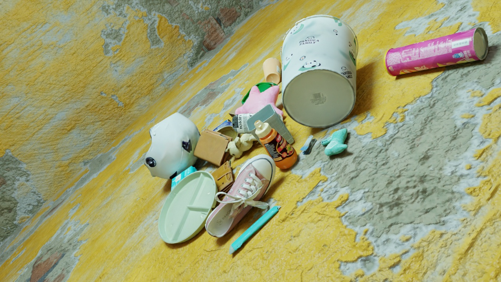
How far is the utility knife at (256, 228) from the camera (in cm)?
82.0
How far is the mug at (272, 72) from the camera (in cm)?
146.6
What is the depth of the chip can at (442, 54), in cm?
83.8
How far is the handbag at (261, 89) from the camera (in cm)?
134.4
